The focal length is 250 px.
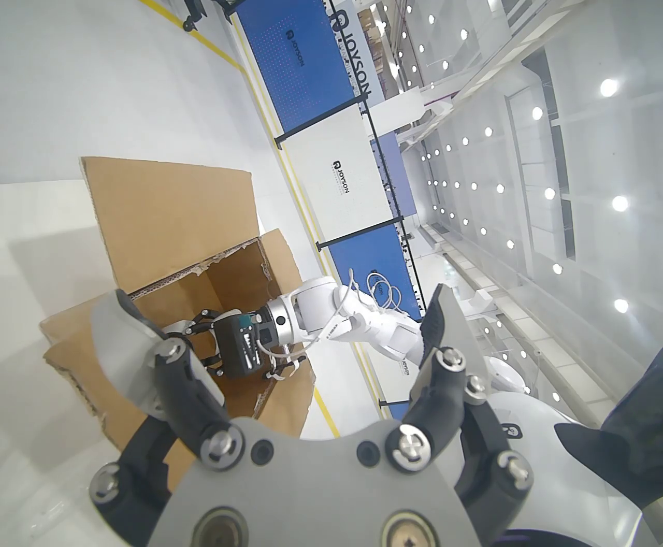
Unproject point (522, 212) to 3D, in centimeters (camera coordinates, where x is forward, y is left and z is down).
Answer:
(532.1, -460.3, -147.5)

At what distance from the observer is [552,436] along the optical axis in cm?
36.6

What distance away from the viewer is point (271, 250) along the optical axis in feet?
1.726

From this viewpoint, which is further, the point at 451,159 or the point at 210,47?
the point at 451,159

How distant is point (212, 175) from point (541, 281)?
733.7cm

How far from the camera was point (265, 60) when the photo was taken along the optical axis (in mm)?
2676

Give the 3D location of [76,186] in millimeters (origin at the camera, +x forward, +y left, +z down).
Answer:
(337, 348, -134)

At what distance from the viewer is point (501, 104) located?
4954 mm

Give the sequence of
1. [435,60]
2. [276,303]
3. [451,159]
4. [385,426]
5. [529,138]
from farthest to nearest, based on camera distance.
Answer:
[451,159] → [435,60] → [529,138] → [276,303] → [385,426]

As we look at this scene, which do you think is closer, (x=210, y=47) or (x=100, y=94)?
(x=100, y=94)

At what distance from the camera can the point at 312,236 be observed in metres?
3.224

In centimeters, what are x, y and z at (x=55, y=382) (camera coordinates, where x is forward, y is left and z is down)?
(25.8, 29.6, 11.8)

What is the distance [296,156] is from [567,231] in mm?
5302

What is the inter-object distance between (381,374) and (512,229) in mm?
5024

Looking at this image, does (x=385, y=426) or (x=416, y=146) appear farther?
(x=416, y=146)

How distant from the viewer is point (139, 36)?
131.3cm

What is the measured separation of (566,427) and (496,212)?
734.8 cm

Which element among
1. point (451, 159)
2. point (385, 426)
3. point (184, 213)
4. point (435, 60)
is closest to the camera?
point (385, 426)

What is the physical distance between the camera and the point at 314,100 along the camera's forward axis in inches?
107.27

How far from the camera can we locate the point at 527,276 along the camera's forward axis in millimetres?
5789

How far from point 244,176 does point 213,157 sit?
5.257 feet

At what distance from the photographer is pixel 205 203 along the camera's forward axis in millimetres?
320

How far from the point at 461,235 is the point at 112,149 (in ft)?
27.895
